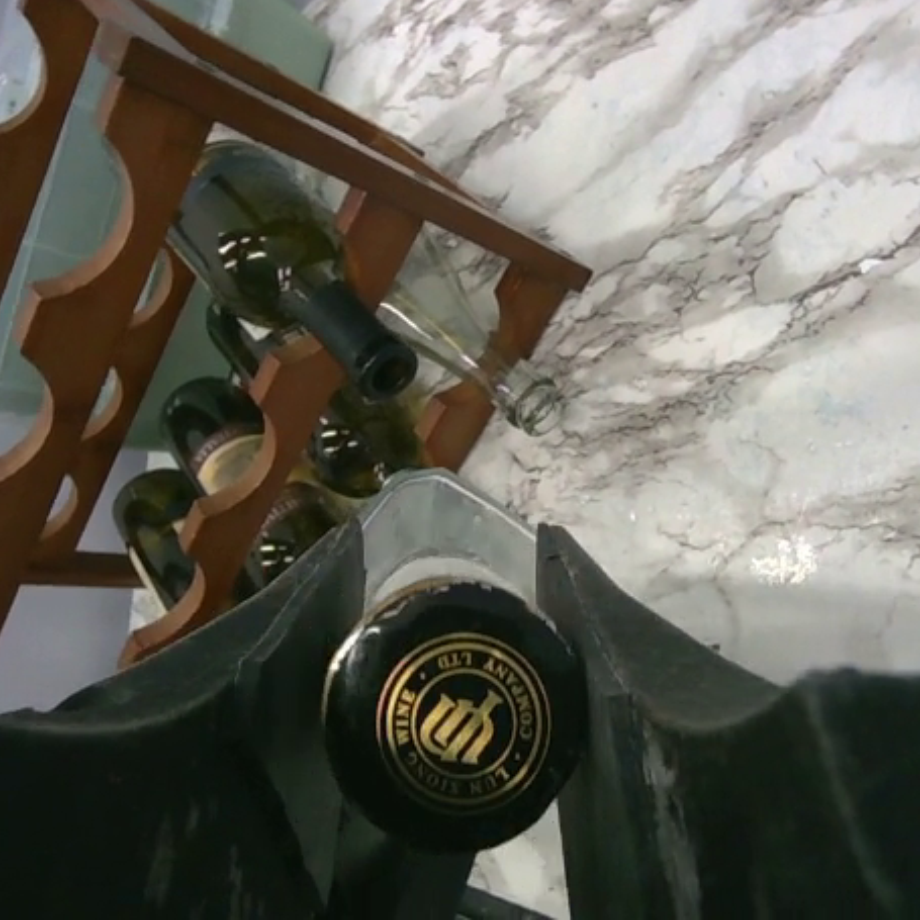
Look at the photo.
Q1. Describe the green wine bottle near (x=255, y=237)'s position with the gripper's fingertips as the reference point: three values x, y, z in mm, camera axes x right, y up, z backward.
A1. (-103, 118, -234)

